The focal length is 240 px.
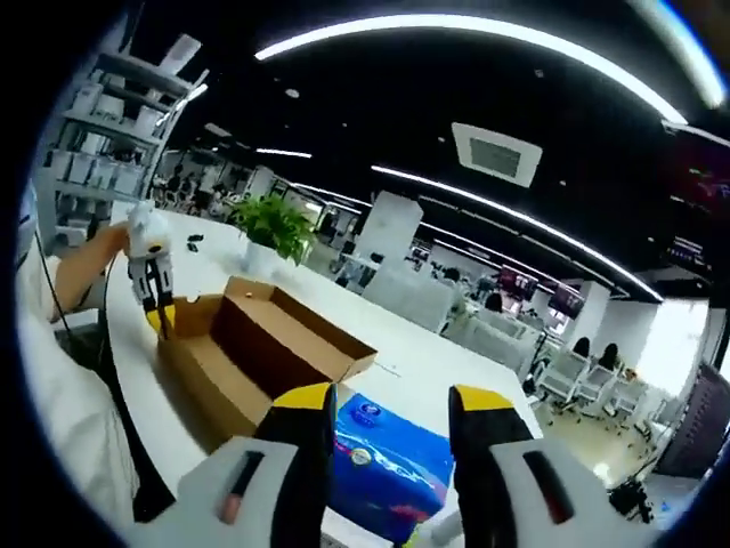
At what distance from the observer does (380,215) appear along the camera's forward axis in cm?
569.7

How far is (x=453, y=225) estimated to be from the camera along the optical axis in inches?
209.73

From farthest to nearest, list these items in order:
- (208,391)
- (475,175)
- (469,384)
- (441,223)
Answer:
(441,223)
(475,175)
(469,384)
(208,391)

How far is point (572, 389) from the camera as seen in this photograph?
1.918 m

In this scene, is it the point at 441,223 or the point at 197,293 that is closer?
the point at 197,293

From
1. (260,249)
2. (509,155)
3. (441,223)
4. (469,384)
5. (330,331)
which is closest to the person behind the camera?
(330,331)

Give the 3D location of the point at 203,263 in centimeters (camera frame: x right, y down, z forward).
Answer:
(-68.2, -5.6, 71.3)

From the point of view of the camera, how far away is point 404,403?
0.479m

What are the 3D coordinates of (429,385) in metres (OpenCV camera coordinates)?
(0.123, 0.296, 0.611)

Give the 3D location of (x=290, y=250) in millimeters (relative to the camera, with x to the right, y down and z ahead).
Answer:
(-379, -110, 905)

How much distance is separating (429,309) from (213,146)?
6575 mm

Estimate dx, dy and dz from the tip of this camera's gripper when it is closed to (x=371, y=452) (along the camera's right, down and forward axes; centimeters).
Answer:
(-2.4, 9.9, 4.3)

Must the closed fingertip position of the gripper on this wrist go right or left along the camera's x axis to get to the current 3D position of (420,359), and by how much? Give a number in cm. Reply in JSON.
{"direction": "right", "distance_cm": 10.9}

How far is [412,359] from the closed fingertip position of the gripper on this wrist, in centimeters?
66.1

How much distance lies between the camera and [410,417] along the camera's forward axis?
0.431 meters

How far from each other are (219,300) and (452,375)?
2.312ft

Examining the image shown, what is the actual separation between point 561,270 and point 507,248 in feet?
5.067

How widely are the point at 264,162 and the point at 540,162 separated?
6.008 m

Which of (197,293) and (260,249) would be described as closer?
(197,293)

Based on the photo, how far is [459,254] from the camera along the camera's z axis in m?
5.262

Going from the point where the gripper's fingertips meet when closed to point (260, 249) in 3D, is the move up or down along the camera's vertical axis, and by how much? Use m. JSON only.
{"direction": "up", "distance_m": 0.168}

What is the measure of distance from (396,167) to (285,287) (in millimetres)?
3850

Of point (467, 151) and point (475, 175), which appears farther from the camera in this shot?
point (475, 175)

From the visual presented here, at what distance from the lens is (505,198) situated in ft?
11.073

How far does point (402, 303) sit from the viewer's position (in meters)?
1.322

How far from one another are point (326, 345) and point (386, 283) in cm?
92.2

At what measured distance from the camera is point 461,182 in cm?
361.8
